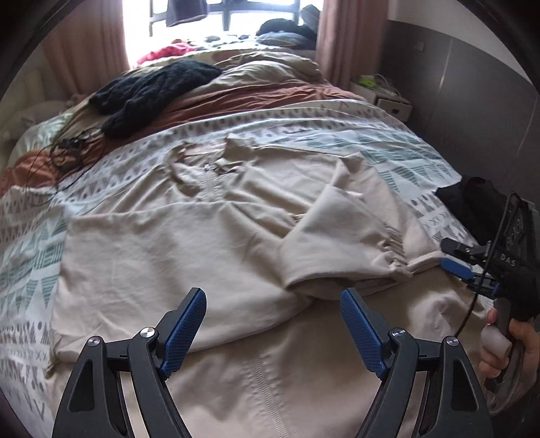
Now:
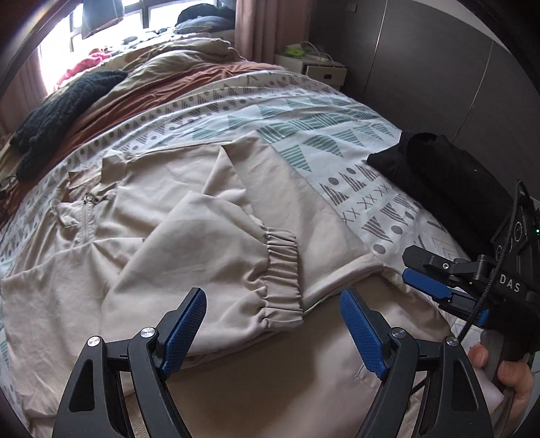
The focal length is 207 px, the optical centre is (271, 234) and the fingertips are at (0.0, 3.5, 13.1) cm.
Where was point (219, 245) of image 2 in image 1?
[364, 221]
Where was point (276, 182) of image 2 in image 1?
[380, 194]
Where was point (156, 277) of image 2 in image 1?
[329, 230]
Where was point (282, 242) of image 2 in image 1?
[394, 231]
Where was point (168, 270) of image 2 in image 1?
[336, 228]
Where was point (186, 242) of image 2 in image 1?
[344, 213]
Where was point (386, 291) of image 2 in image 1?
[446, 279]
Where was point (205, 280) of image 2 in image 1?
[356, 240]
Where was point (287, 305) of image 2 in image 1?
[402, 265]
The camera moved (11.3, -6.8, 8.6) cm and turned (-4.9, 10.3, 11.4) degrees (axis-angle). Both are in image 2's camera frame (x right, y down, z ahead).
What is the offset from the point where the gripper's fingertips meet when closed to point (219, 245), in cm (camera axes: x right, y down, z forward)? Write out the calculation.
Same point in image 1: (364, 221)
Lens distortion: too large to triangulate
Depth by eye ≈ 18.7 cm
Right of the camera = (x - centre x) × depth / focal length = (219 - 271) × 18.7 / 207 = -4.7 cm
Down from the camera = (y - centre y) × depth / focal length = (245 - 234) × 18.7 / 207 = 1.0 cm
From the fingertips = (right, down, depth) - fingertips = (-4.7, 1.0, 18.7) - (0.0, 3.5, 13.1) = (-4.7, -2.5, 5.6) cm
Would the fingertips close on that exact spot? no
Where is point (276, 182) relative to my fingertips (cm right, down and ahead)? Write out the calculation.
Same point in image 1: (380, 194)
Lens distortion: too large to triangulate
Depth by eye ≈ 28.6 cm
Right of the camera = (x - centre x) × depth / focal length = (276 - 271) × 28.6 / 207 = 0.7 cm
Down from the camera = (y - centre y) × depth / focal length = (182 - 234) × 28.6 / 207 = -7.2 cm
From the fingertips = (right, down, depth) - fingertips = (0.7, -7.2, 28.6) - (0.0, 3.5, 13.1) = (0.7, -10.7, 15.5) cm
Would the fingertips close on that exact spot? no
